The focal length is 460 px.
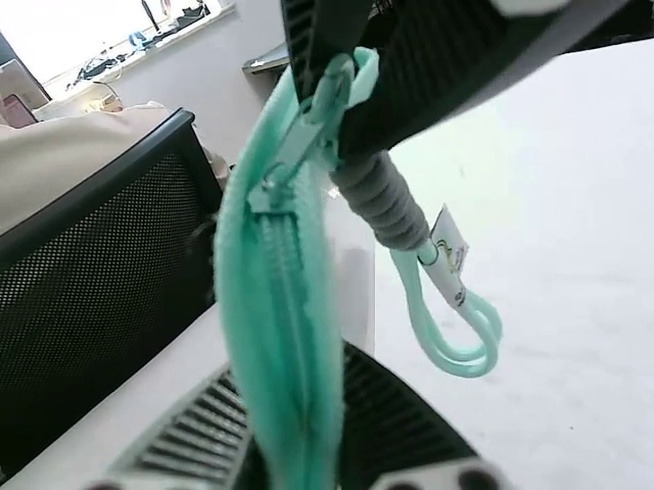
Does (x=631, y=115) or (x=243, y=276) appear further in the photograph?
(x=631, y=115)

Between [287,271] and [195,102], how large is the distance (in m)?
2.369

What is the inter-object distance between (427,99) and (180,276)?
49.7 centimetres

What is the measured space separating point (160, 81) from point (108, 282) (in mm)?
1946

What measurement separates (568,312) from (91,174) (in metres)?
0.439

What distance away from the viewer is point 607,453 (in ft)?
0.661

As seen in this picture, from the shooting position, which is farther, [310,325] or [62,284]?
[62,284]

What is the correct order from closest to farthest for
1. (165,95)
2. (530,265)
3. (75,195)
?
(530,265)
(75,195)
(165,95)

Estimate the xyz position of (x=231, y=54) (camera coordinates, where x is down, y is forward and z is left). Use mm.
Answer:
(-968, 2320, 476)

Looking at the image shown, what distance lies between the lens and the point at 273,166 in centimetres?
10.1

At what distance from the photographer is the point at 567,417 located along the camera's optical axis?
0.222 m

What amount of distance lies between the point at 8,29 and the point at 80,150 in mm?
1972

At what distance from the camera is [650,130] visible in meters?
0.350

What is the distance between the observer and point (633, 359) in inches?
8.91

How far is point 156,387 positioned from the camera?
0.418 meters

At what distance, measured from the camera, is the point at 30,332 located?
440 mm

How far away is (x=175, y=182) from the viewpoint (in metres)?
0.515

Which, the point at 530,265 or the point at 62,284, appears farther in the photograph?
the point at 62,284

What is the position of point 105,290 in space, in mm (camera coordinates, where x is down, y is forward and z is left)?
(44, 476, 227)

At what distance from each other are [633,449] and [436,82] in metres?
0.198

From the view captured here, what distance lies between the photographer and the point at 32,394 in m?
0.470

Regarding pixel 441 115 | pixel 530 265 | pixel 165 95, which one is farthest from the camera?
pixel 165 95

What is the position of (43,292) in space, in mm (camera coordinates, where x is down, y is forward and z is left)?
(42, 435, 265)
